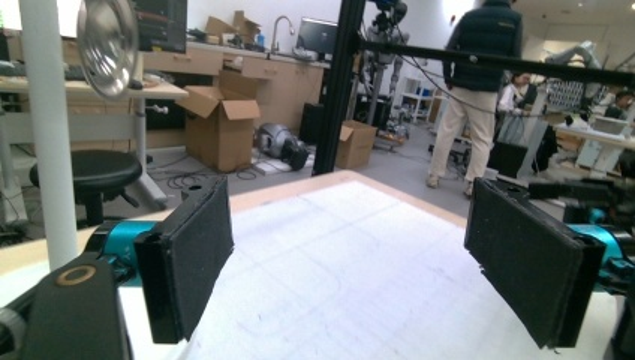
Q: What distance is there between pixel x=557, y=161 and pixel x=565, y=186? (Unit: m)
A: Looks like 4.012 m.
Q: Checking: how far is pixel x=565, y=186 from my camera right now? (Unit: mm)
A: Pixel x=565, y=186 sits about 391 mm away.
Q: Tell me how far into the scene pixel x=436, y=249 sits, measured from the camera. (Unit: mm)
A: I'd estimate 540 mm.
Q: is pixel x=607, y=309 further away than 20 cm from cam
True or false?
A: True.
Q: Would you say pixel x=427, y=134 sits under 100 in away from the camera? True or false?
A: False.
